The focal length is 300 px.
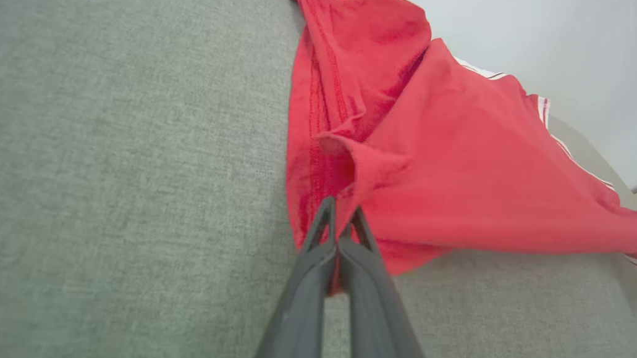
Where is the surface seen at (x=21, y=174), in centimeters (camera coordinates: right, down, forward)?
(-10.5, -0.2, 10.5)

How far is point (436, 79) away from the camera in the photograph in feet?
0.910

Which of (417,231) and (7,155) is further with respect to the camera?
(417,231)

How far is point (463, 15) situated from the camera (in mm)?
560

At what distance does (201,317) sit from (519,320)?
183mm

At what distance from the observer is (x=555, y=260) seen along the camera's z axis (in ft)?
0.709

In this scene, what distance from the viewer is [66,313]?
91 mm

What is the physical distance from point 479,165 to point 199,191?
0.203 metres

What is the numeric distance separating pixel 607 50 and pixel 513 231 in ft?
2.524

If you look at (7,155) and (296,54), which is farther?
(296,54)

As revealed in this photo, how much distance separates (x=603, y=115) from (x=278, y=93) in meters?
1.025

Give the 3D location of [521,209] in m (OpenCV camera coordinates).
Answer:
(0.148, 0.022, 0.205)

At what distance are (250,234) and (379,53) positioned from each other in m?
0.217

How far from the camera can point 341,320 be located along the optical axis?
0.407 ft

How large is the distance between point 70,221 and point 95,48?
91 millimetres

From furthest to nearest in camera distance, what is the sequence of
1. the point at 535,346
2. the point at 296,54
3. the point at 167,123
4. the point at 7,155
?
the point at 296,54, the point at 535,346, the point at 167,123, the point at 7,155

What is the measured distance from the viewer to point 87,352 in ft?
0.291

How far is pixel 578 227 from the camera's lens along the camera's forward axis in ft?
0.679

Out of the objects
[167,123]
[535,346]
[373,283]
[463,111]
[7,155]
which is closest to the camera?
[373,283]

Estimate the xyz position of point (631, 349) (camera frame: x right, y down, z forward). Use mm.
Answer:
(255, 138, 205)

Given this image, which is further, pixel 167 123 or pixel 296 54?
pixel 296 54

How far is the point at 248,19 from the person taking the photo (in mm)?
221

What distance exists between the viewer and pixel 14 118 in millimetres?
114
